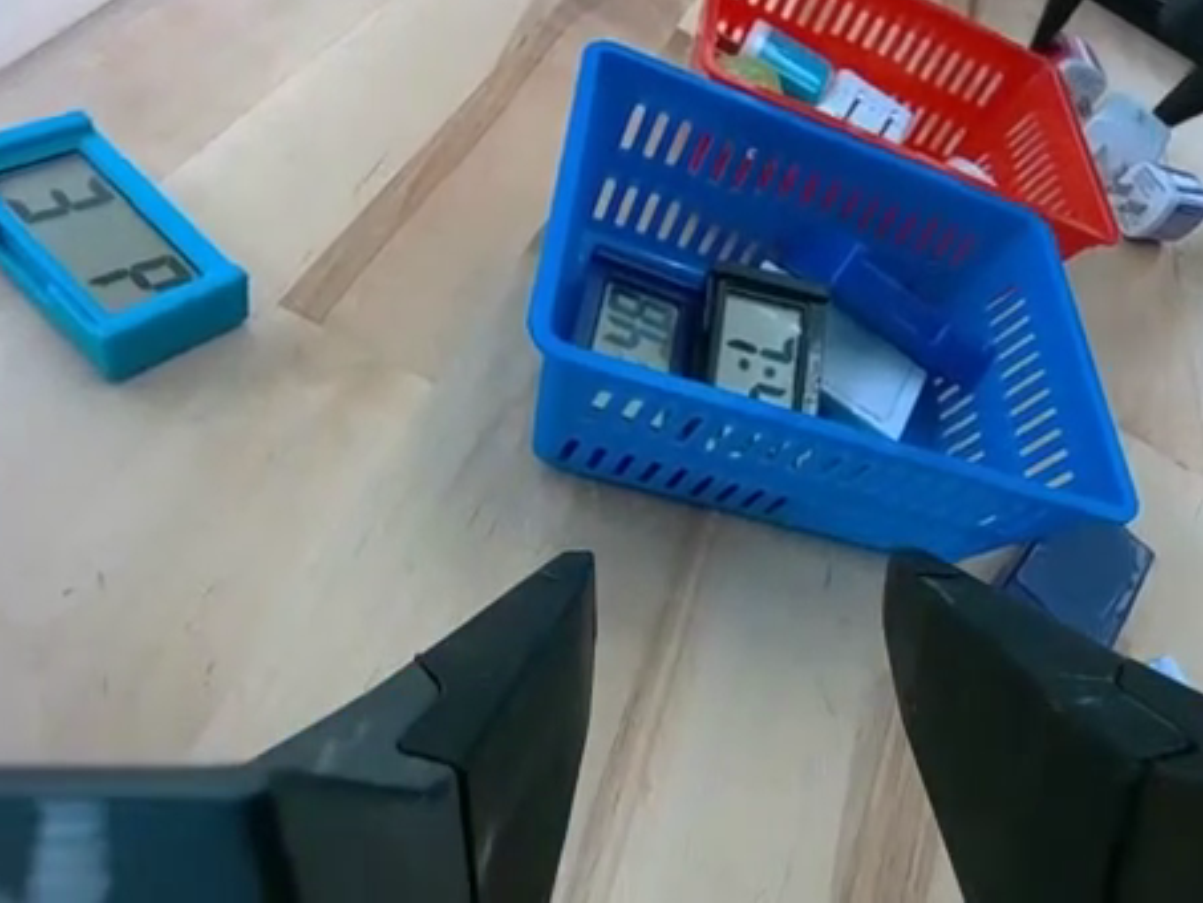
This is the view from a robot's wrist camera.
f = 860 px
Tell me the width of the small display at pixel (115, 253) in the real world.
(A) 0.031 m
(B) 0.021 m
B
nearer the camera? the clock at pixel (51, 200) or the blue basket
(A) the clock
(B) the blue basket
A
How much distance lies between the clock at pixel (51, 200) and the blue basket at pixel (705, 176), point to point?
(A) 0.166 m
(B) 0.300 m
A
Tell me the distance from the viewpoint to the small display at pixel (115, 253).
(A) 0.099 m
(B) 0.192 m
B
